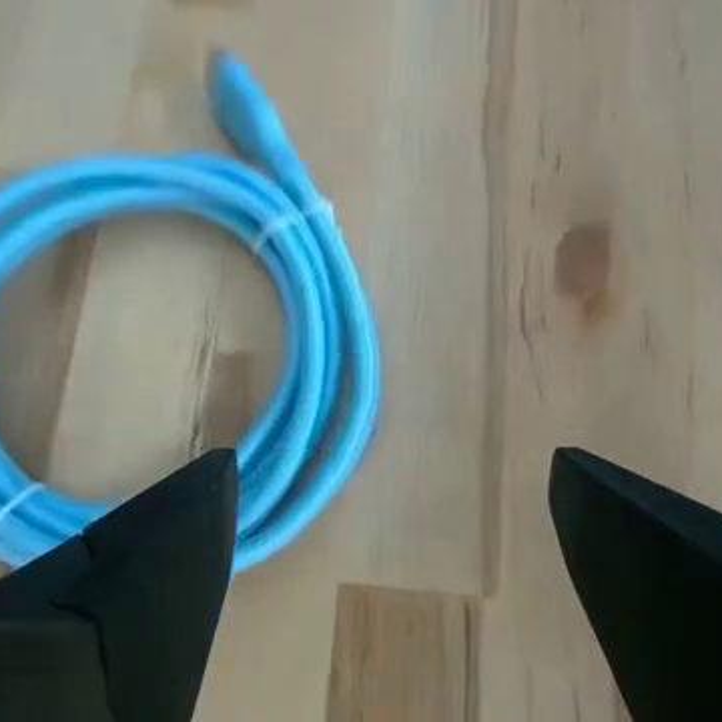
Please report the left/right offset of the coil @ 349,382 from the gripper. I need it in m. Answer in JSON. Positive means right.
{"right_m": -0.009}
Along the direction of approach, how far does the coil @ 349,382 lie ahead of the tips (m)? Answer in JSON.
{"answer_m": 0.075}
